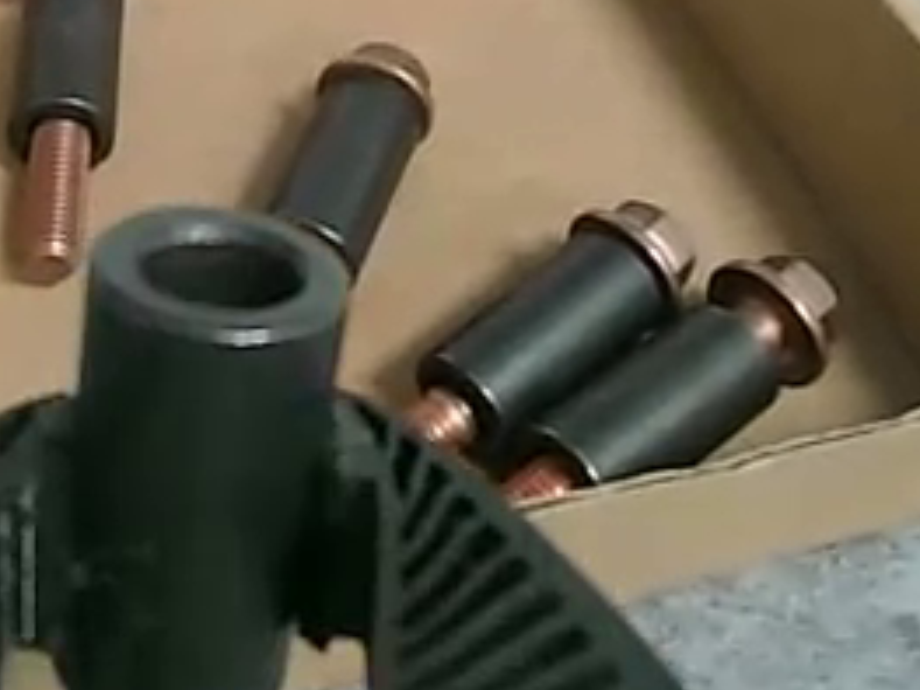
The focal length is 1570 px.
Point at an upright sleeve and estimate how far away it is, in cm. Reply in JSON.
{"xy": [201, 453], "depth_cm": 11.1}
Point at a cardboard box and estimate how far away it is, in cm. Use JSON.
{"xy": [795, 68], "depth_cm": 25.9}
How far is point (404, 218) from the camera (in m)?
0.254
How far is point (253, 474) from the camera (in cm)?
11.3
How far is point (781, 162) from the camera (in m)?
0.262
